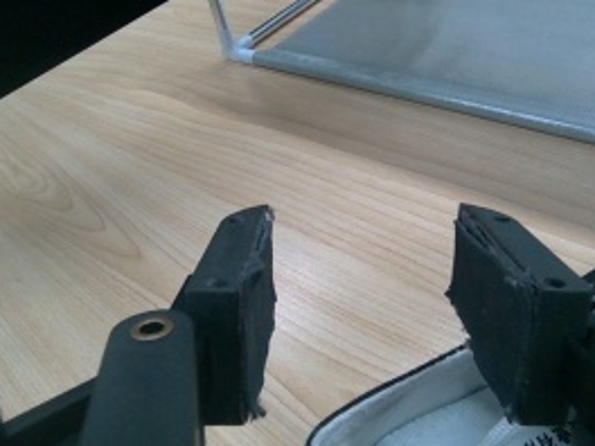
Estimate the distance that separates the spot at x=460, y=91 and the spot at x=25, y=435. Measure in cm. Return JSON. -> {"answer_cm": 29.2}
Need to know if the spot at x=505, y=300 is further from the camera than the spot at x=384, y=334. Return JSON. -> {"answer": false}
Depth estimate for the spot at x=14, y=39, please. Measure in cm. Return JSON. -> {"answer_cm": 62.7}
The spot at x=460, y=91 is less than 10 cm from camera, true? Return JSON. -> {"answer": false}
